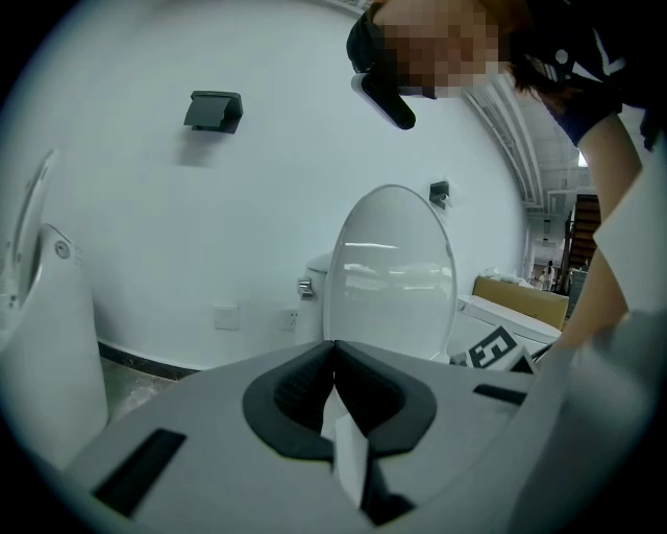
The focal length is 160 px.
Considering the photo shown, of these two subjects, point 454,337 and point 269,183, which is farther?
point 454,337

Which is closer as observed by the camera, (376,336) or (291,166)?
(376,336)

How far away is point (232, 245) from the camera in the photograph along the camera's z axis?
47.1 cm

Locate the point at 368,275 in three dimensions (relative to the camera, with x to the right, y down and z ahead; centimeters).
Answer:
(6.4, 2.1, 28.8)

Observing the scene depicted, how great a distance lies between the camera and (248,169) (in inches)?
17.85

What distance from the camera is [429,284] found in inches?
13.34

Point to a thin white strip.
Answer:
(349, 452)

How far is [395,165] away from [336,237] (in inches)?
18.58

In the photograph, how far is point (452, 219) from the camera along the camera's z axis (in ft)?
2.840

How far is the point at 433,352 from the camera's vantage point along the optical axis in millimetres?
326

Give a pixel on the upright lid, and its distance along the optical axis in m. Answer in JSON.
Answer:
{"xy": [395, 274], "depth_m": 0.312}

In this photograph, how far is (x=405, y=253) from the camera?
32.5cm

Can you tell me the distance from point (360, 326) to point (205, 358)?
0.637 meters

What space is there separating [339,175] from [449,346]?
45.03 inches

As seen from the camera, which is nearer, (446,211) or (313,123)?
(313,123)

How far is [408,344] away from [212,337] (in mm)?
646

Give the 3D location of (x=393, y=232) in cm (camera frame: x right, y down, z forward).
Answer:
(12.6, -6.9, 31.7)

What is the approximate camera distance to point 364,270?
285 millimetres

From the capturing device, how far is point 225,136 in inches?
15.80
